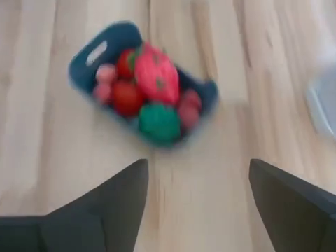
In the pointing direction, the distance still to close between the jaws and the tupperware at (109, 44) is 19.0 centimetres.
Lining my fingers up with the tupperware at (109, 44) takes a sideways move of 9.6 centimetres left.
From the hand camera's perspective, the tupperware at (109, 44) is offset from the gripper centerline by 5.3 centimetres up.
